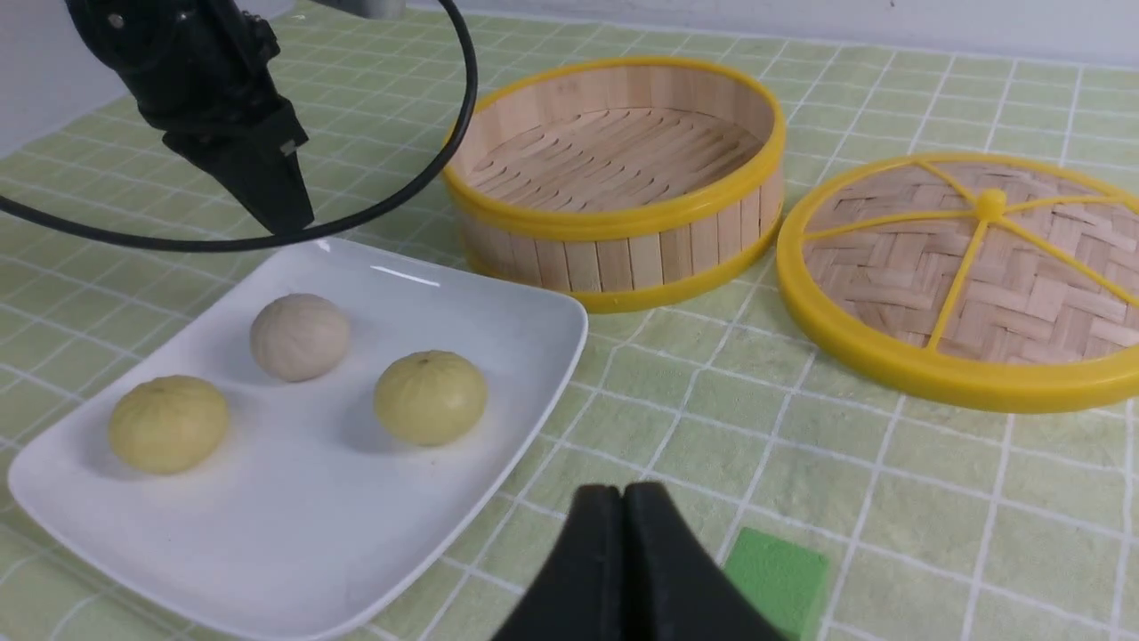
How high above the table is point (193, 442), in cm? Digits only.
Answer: 2.4
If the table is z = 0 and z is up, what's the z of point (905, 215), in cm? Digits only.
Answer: 3.4
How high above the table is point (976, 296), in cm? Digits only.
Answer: 2.6
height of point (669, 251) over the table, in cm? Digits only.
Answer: 3.8
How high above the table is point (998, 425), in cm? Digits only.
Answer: 0.0
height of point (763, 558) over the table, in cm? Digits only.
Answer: 3.5
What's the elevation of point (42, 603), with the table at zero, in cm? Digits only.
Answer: 0.0
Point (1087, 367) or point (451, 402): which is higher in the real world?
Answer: point (451, 402)
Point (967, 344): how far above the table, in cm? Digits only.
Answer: 1.9
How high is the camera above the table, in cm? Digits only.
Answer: 30.4
